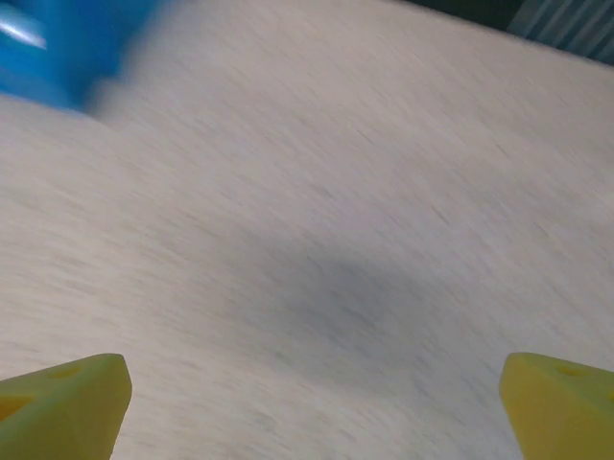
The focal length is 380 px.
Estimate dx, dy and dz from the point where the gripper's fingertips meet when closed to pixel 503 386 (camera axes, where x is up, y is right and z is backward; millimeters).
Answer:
(-4, 48, -1)

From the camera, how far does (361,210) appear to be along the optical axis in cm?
29.0

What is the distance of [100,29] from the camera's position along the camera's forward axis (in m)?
0.26

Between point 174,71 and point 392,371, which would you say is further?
point 174,71

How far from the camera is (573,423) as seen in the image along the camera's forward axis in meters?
0.07

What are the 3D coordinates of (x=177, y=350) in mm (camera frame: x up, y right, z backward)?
(-70, -78, -223)

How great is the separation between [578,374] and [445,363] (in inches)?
7.11

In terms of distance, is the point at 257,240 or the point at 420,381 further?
the point at 257,240

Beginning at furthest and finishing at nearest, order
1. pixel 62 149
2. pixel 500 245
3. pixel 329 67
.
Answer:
1. pixel 329 67
2. pixel 500 245
3. pixel 62 149

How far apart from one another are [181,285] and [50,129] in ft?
0.53

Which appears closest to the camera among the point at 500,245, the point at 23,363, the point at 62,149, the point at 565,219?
the point at 23,363

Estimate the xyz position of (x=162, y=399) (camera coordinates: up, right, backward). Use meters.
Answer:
(-0.093, -0.082, -0.210)

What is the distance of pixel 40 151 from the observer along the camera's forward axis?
0.27 m

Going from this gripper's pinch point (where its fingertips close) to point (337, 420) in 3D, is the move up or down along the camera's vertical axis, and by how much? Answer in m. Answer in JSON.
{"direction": "down", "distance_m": 0.075}

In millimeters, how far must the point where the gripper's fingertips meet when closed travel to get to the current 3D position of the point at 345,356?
152

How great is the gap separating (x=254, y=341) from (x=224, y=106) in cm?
19.6

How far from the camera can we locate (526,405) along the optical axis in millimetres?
84

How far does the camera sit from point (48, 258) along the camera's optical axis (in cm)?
23.5

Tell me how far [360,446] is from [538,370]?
166 mm

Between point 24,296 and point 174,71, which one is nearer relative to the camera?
point 24,296

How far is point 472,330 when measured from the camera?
0.850ft

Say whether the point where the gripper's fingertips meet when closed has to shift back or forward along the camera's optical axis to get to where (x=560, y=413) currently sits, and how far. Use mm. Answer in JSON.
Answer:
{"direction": "back", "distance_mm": 20}

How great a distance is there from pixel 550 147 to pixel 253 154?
0.929ft

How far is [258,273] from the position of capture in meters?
0.25

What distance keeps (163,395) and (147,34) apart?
309 millimetres

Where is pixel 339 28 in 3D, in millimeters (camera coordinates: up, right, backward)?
(214, 32, -388)

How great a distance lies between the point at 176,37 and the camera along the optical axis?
343mm
